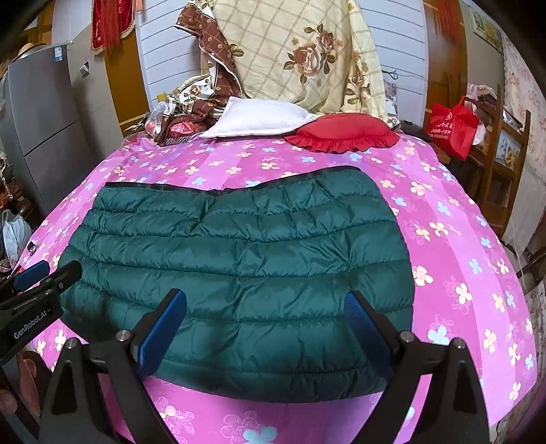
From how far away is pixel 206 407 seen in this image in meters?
0.16

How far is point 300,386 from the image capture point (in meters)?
0.13

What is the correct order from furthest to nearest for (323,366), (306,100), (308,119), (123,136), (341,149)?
(123,136) → (306,100) → (308,119) → (341,149) → (323,366)

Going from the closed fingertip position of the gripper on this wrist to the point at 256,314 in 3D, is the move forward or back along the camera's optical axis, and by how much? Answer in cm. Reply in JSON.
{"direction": "forward", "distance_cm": 3.2}

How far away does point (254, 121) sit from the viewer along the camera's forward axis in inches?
27.09

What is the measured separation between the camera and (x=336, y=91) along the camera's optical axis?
0.80 meters

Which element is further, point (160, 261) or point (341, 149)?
point (341, 149)

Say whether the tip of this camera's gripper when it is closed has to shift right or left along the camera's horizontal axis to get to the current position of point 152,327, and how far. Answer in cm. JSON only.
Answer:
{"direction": "left", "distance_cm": 4.9}

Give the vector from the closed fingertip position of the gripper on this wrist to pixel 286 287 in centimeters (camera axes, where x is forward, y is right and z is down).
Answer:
(4.3, 1.8, 0.9)

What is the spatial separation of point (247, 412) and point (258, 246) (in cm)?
18.1

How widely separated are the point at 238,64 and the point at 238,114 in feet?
1.18

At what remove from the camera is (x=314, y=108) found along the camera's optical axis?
0.91 metres

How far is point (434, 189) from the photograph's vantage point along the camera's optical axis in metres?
0.41

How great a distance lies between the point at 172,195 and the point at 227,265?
0.14 m

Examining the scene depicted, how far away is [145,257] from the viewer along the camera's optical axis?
0.19 m

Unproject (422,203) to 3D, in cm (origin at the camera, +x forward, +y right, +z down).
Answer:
(37.0, 36.1, -6.8)

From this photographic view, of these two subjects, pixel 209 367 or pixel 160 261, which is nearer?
pixel 209 367

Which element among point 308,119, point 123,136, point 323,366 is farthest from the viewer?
point 123,136

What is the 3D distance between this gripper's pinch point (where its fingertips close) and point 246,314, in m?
0.05

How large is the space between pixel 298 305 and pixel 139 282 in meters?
0.15

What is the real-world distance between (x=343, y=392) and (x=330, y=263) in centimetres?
12.2

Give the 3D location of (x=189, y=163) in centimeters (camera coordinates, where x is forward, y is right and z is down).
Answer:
(60.0, -23.2, -21.9)

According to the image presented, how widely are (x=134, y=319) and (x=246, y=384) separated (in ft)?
0.37

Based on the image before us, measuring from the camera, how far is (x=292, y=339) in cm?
14.6

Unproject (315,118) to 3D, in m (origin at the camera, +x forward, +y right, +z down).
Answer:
(0.611, 0.174, -0.385)

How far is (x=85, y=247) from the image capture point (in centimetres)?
22.0
